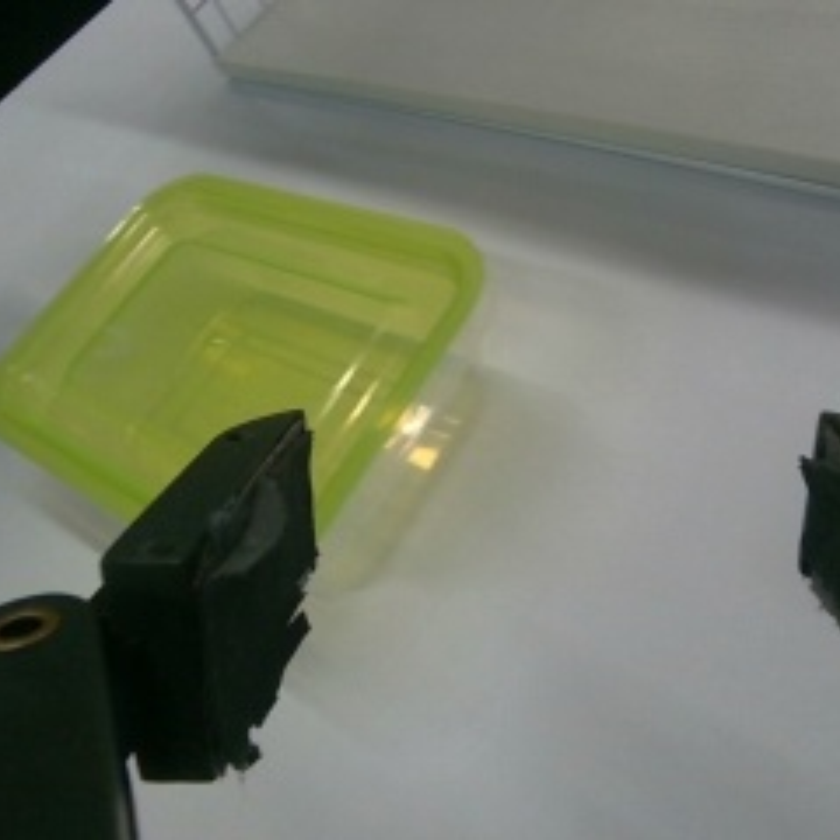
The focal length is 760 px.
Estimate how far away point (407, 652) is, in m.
0.208
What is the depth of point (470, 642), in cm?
20.4
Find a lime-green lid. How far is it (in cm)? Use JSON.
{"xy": [264, 302], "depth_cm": 29.3}
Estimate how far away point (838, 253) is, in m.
0.230
